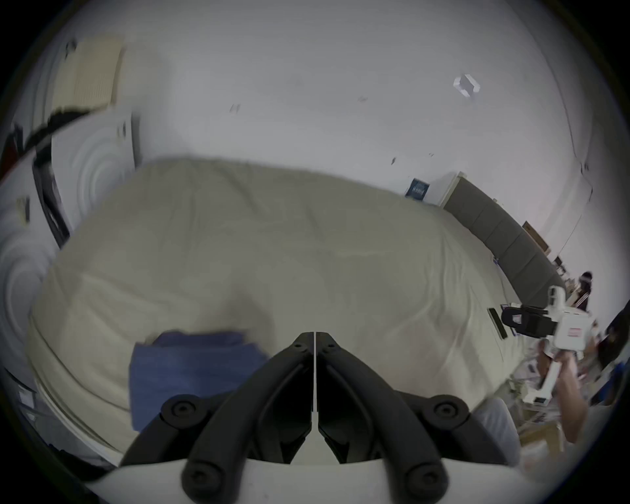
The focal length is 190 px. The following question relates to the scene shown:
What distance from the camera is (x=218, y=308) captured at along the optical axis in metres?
0.338

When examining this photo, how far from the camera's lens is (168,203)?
24.13 inches

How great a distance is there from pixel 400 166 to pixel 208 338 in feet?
4.269

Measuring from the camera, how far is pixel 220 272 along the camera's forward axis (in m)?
0.409

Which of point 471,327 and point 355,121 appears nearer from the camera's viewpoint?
point 471,327

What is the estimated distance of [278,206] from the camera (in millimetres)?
712

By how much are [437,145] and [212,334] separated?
1.518 m

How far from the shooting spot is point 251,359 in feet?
0.892

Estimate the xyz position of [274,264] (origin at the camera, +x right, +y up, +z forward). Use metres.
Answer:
(-0.104, -0.030, 0.462)

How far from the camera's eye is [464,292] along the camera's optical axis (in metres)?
0.503

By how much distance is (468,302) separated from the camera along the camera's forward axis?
0.470 meters

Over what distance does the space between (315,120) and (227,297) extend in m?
0.948

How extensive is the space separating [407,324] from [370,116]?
3.444ft

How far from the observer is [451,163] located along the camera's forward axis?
1040 mm

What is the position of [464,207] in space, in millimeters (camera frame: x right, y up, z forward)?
(1045, 319, 1014)

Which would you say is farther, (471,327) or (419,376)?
(471,327)

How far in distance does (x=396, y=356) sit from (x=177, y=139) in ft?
4.392

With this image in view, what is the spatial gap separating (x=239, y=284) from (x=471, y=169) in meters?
1.746

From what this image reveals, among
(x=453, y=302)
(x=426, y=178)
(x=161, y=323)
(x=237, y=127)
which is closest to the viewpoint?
(x=161, y=323)

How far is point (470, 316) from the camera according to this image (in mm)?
424

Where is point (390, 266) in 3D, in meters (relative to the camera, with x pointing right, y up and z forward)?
(0.230, -0.042, 0.540)

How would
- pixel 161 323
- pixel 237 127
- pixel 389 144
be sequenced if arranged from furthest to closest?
pixel 389 144 > pixel 237 127 > pixel 161 323

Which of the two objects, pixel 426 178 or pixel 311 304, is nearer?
pixel 311 304
